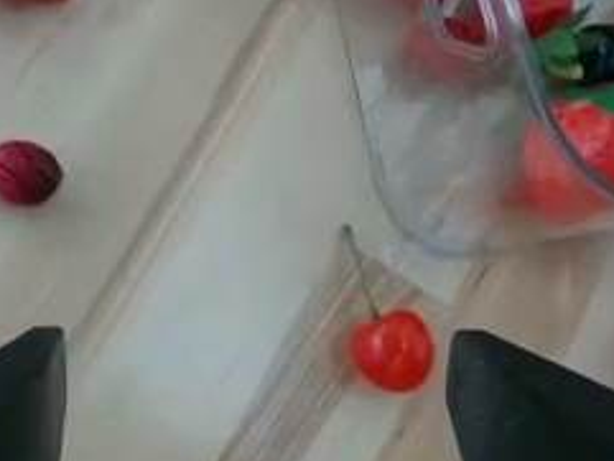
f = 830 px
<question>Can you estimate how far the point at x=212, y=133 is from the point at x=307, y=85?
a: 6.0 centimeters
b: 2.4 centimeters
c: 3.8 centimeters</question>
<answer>c</answer>
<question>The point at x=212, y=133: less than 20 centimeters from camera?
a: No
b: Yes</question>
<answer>a</answer>
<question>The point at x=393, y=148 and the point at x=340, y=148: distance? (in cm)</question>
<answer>1.9 centimeters</answer>
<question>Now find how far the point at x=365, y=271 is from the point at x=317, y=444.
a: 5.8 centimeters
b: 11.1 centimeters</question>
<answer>a</answer>
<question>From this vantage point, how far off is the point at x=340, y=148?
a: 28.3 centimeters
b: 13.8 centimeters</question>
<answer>a</answer>
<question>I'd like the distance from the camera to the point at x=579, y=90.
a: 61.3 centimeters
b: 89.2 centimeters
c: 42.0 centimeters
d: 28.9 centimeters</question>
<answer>d</answer>
